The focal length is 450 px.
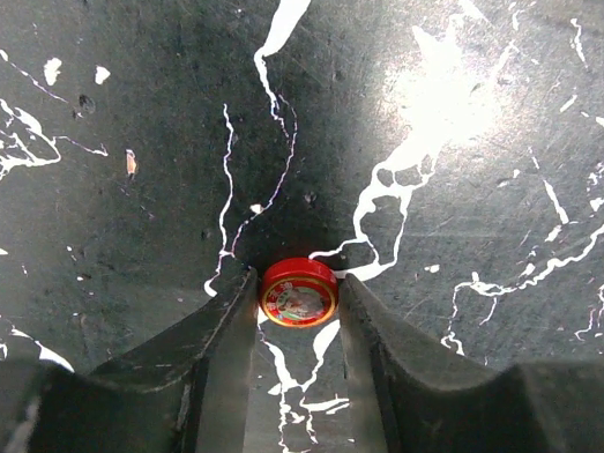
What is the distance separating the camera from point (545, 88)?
4.46 inches

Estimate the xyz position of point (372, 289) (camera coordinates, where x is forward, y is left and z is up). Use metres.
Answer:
(0.152, -0.024, -0.021)

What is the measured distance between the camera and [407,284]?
0.15 m

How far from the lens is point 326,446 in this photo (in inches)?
8.26

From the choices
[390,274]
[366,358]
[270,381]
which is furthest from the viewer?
[270,381]

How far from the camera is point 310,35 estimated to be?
105 mm

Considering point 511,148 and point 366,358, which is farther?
point 511,148

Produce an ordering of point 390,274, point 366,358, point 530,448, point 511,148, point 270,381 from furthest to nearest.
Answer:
point 270,381 > point 390,274 > point 511,148 > point 366,358 > point 530,448

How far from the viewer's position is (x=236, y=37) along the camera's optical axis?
105 millimetres

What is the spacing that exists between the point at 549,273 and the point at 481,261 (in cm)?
2.5

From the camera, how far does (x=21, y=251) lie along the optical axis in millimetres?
141

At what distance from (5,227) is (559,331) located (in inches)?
7.53

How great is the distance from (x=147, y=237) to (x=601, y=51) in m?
0.13

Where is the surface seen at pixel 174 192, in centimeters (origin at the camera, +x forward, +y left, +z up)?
(12.9, 3.6, 1.0)

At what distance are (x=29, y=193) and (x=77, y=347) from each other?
0.218ft

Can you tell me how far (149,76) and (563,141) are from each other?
11.0 cm

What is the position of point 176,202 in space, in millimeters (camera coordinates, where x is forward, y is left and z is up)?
(131, 37, 7)

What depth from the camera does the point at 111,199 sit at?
130 millimetres

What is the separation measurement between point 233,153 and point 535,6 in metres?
0.08

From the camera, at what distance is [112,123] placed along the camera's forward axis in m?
0.12

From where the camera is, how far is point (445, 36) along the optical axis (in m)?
0.11

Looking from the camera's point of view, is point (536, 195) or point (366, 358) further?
point (536, 195)

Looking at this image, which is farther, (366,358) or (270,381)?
(270,381)
